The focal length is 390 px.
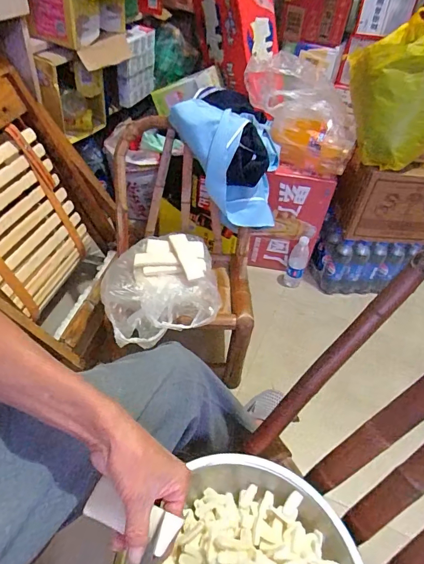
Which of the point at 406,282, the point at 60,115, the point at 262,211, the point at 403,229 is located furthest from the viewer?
the point at 403,229

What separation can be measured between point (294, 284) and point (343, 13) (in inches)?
36.03

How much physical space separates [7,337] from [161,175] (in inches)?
27.84

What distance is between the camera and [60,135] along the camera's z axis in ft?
3.547

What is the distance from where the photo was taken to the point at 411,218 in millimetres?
1197

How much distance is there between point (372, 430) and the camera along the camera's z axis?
591 mm

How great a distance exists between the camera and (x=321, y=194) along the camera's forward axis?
1.217 metres

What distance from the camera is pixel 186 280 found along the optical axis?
0.919m

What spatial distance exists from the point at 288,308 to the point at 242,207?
1.601ft

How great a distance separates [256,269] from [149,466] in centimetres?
112.3

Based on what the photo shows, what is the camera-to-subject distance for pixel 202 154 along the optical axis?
967 millimetres

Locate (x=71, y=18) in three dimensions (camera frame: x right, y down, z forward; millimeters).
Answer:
(-360, -676, 1004)

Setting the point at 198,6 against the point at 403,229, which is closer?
the point at 403,229

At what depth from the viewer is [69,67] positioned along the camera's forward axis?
1.097 m

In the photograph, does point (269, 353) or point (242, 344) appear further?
point (269, 353)

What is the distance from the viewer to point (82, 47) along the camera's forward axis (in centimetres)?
105.3

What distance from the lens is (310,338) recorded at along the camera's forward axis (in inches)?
49.35

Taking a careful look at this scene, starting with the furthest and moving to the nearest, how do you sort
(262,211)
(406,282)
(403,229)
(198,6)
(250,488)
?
(198,6) → (403,229) → (262,211) → (250,488) → (406,282)

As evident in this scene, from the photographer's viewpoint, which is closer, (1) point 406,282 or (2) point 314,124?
(1) point 406,282

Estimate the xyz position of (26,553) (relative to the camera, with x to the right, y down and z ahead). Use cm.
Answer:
(-19.4, 28.5, 41.0)

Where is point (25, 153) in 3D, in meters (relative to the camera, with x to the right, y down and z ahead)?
(-0.482, -0.332, 1.012)

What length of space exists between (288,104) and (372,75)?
234 mm

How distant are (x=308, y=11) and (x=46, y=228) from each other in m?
1.095
